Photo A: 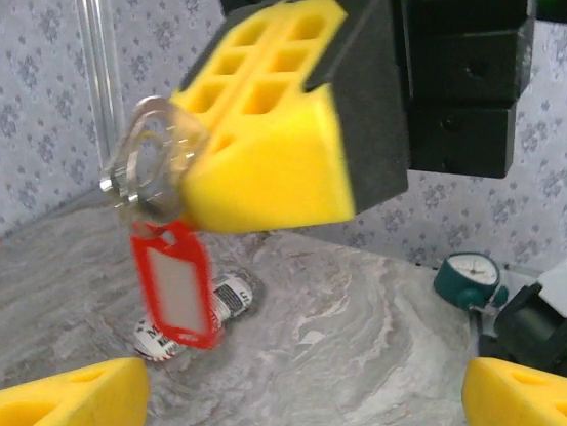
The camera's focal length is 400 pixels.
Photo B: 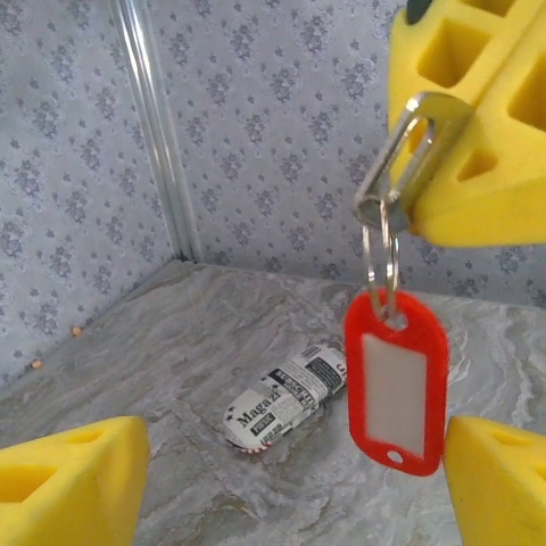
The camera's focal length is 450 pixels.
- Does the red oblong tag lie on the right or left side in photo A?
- left
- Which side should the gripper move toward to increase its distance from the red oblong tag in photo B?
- left
